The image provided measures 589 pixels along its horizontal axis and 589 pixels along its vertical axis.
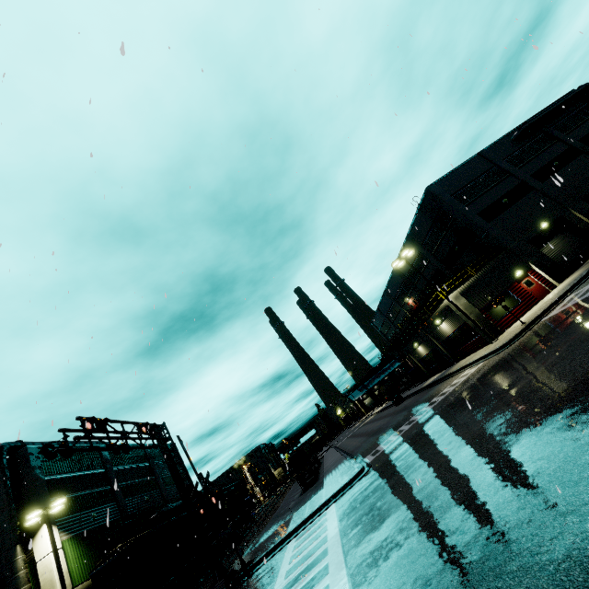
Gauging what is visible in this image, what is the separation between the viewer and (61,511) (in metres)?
21.7

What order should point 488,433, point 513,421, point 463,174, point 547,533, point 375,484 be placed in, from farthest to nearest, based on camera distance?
point 463,174
point 375,484
point 488,433
point 513,421
point 547,533

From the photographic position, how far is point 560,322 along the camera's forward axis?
1415cm

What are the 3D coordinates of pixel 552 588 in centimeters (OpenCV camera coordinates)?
(282, 322, 322)

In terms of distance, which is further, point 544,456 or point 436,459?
point 436,459

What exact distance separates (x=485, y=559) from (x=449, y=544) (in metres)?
1.07

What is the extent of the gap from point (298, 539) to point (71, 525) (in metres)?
19.3

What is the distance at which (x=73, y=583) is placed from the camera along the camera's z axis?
1934 cm

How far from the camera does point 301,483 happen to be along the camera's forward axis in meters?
37.3

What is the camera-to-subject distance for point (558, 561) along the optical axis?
3.45 metres

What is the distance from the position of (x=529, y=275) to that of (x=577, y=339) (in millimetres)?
19775

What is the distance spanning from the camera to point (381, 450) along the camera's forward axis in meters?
18.7

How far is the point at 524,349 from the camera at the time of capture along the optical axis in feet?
48.2

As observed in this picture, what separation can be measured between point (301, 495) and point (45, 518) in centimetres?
2178

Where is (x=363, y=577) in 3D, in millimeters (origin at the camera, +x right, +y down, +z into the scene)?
(1487, 6137, 6387)

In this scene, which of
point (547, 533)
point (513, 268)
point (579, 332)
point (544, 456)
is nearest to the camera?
point (547, 533)

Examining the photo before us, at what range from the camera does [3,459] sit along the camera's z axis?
21.0m

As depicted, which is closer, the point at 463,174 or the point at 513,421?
the point at 513,421

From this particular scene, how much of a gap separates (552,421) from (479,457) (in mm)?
1974

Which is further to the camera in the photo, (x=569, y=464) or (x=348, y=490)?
(x=348, y=490)

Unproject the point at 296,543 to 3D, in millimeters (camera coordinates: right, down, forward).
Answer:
(104, 11280, 13344)

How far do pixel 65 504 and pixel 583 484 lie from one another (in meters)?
31.1

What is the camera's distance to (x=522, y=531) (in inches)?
168
